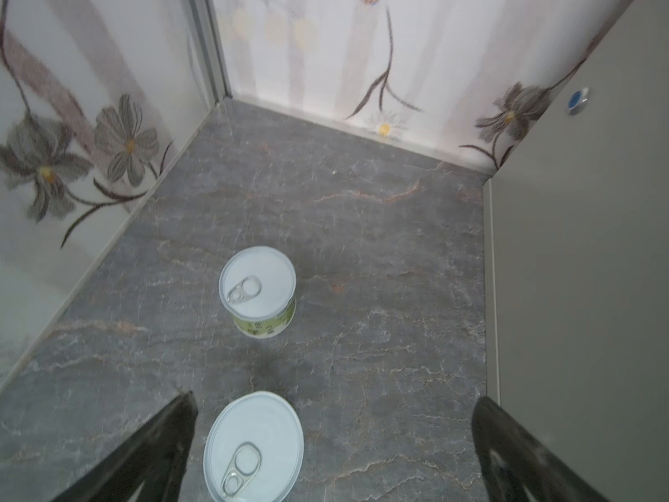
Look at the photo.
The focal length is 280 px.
Estimate, in the real 3D scene, the distance from the surface at (x=466, y=153) to the surface at (x=434, y=477).
Around 46.4cm
Length of the straight line joining the surface at (x=335, y=51) and the surface at (x=54, y=19)?
Around 33.2cm
Depth of the surface at (x=631, y=192) from the viewer?
Around 21.3cm
What is the distance between the camera and the surface at (x=38, y=150)?
Around 28.0cm
depth of the surface at (x=434, y=477)
Around 27.5cm
distance from the surface at (x=631, y=192) to the surface at (x=38, y=150)?
Around 53.1cm
